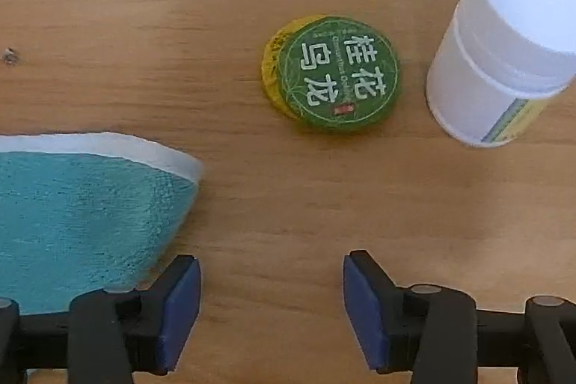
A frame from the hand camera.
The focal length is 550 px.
Using the green-lidded tin seen at <332, 71> as the baseline, is the white bottle closer to the camera or farther from it?
Answer:
closer
Moving the green-lidded tin seen at <332, 71> toward the white bottle: is that a move to the left or to the right in this view?
Answer:
right
Hey, quick question: would the green-lidded tin seen at <332, 71> be too wide for the gripper if the fingers open to 7 cm? Write 1 for yes and 0 for no.
Answer:
0
